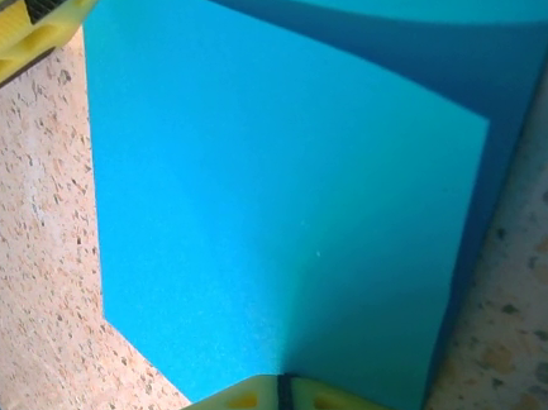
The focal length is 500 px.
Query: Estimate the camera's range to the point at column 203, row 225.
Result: ~9.8 centimeters.
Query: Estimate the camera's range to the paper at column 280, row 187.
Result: ~7.9 centimeters.
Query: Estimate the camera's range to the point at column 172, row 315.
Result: ~11.7 centimeters.
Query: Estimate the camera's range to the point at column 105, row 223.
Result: ~12.9 centimeters.
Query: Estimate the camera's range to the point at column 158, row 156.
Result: ~10.2 centimeters.
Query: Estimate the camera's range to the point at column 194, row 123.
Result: ~9.0 centimeters.
